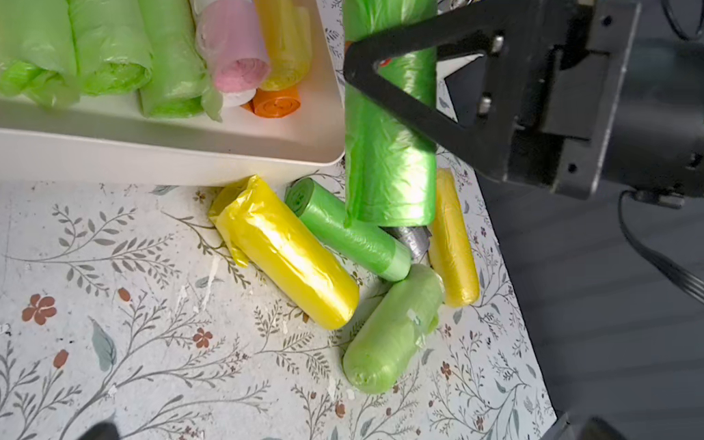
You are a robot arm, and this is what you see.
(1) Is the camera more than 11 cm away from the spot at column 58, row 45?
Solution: Yes
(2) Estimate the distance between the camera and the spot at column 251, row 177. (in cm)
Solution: ~34.7 cm
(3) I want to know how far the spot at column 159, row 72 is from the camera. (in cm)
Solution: ~31.7 cm
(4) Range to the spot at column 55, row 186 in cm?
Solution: ~28.6 cm
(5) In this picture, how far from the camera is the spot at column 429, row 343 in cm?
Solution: ~53.4 cm
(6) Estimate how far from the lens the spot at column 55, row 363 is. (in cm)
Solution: ~26.2 cm
